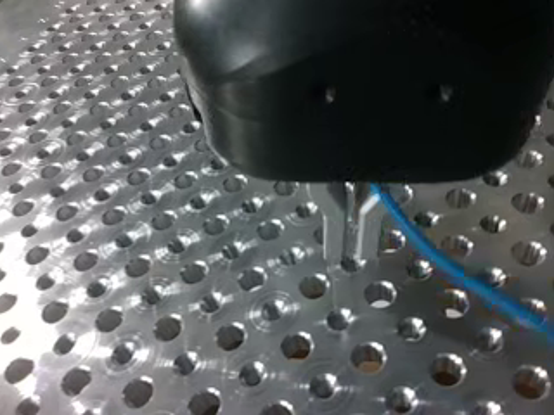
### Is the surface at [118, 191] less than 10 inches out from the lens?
Yes.

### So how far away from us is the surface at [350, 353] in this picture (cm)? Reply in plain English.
From where the picture was taken, the surface at [350, 353] is about 14.2 centimetres away.

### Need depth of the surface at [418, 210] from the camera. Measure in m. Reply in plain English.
From the lens, the surface at [418, 210] is about 0.171 metres away.

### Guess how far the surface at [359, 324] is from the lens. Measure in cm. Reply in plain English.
In this image, the depth of the surface at [359, 324] is roughly 14.7 centimetres.

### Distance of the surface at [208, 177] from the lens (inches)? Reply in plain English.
The distance from the camera to the surface at [208, 177] is 8.0 inches.

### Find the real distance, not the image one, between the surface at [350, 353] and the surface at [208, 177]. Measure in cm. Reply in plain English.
The estimated distance from the surface at [208, 177] to the surface at [350, 353] is 9.2 centimetres.

